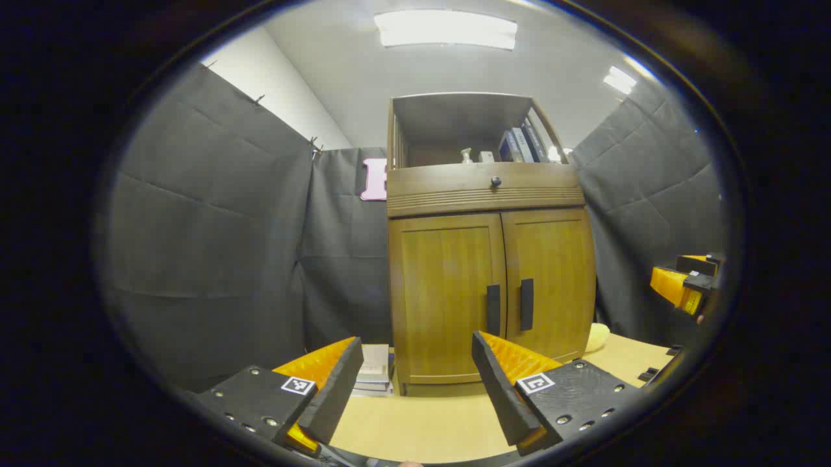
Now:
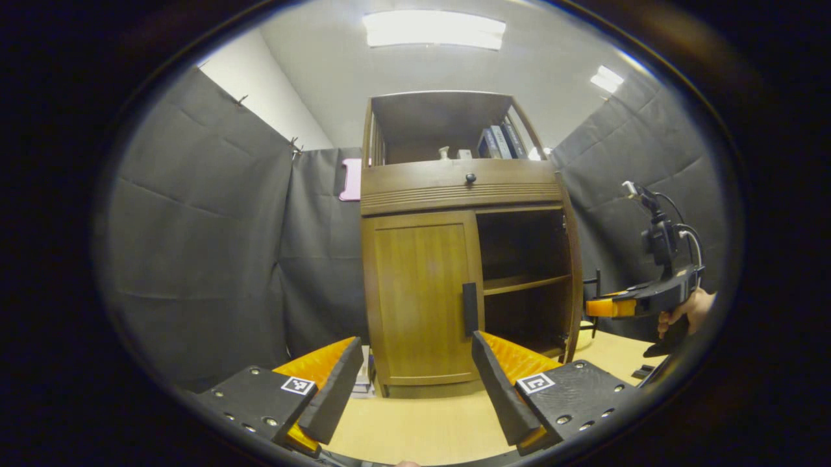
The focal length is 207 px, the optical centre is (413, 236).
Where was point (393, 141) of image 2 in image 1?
[415, 142]
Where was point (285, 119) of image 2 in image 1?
[303, 119]
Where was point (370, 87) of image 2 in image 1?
[389, 88]
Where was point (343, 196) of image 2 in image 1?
[364, 195]
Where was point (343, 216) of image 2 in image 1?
[365, 215]
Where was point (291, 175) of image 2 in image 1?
[312, 174]
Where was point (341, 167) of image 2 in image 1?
[362, 166]
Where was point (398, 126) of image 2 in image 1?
[420, 128]
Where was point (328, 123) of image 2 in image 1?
[346, 123]
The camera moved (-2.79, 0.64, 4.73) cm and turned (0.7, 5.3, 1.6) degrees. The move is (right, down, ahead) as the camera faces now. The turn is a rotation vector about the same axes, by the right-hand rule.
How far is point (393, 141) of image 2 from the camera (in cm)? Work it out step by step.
Match in image 1: (415, 142)
Lens distortion: too large to triangulate
Depth by eye ≈ 103.2 cm
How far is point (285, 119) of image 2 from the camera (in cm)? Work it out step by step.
Match in image 1: (303, 119)
Lens distortion: too large to triangulate
Depth by eye ≈ 143.6 cm
